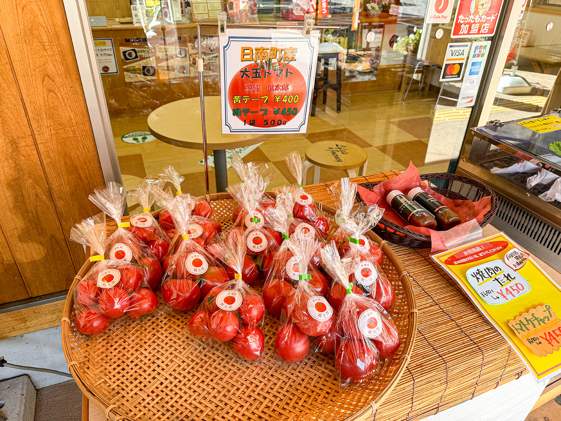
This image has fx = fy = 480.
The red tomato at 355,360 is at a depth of 0.823 m.
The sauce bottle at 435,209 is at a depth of 1.148 m.
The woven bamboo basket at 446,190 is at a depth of 1.282 m.
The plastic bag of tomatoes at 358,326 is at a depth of 0.844 m.
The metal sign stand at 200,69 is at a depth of 1.056 m.
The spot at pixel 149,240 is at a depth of 1.056 m.
